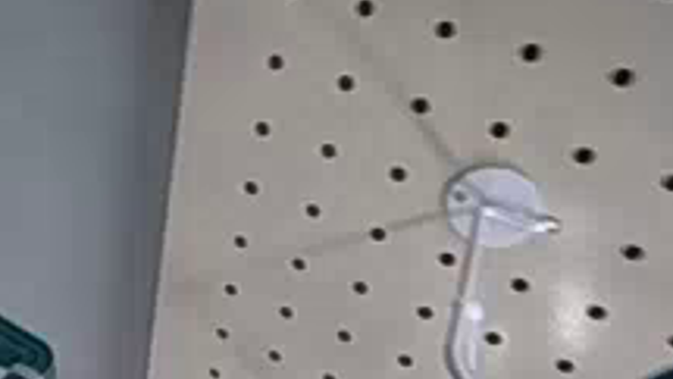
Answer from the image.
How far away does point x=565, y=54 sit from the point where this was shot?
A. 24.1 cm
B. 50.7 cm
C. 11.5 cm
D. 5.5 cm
A
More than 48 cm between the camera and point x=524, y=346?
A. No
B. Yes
A
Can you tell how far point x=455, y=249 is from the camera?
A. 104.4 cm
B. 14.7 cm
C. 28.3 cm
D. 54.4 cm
C
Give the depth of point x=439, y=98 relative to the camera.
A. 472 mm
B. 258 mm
B
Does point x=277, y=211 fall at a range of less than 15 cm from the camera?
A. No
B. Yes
A
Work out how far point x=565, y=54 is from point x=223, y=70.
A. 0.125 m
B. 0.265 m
A
